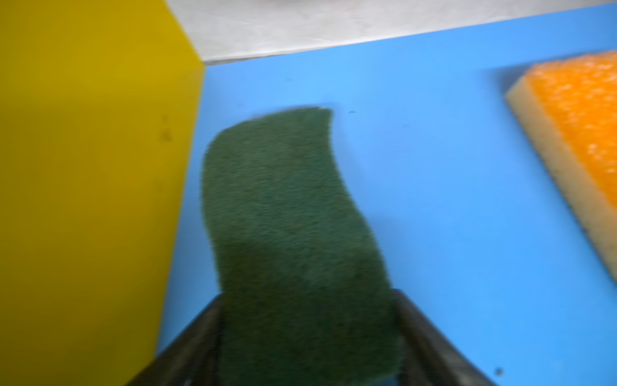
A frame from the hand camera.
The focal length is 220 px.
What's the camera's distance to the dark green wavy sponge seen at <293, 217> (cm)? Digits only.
10
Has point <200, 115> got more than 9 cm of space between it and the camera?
yes
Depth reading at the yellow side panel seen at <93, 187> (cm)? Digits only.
8
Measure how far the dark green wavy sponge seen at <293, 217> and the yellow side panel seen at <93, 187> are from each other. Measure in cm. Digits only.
8
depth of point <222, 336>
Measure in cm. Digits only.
8
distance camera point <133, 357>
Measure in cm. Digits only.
9
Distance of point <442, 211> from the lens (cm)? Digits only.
11
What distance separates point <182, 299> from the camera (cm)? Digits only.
11
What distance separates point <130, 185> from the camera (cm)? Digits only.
10
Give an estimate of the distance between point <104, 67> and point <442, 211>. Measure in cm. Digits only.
17
